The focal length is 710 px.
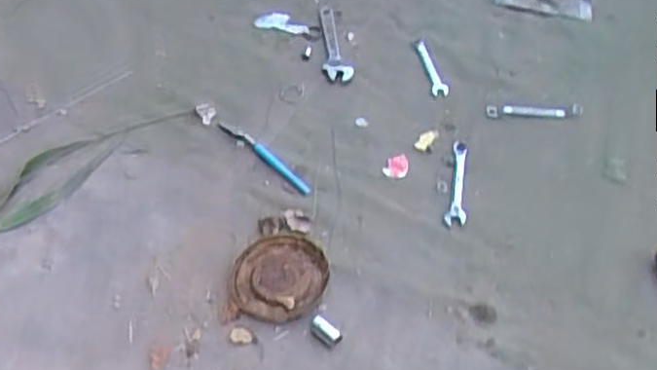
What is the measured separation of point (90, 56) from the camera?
3.928ft

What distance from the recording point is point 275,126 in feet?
3.46

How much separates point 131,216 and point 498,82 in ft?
1.82

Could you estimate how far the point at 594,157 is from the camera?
0.93 meters

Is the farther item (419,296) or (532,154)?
(532,154)

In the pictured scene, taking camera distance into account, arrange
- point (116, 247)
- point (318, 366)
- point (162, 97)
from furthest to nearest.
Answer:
point (162, 97) → point (116, 247) → point (318, 366)

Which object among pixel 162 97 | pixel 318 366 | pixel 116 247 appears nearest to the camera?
pixel 318 366

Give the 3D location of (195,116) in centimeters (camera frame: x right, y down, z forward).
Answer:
(-19.8, -10.2, 105.3)

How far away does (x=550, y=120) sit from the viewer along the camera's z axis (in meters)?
0.98

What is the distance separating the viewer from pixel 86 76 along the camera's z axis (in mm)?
1185

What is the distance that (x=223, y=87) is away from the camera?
3.673 ft

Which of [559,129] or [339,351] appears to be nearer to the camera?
[339,351]

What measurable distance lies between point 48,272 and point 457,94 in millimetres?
619

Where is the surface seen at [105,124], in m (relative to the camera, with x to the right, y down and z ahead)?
(-0.342, -0.093, 1.086)

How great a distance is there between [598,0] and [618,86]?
0.590 ft

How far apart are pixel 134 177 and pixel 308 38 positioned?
1.155 feet

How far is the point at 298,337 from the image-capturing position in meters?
0.84

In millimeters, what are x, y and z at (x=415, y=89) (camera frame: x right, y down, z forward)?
(128, -142, 1049)

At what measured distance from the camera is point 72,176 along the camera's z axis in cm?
102.6

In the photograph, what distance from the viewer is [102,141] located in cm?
107.2

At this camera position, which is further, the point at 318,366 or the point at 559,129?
the point at 559,129

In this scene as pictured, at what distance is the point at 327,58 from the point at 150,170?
31.2 cm

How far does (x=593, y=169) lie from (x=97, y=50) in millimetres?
814
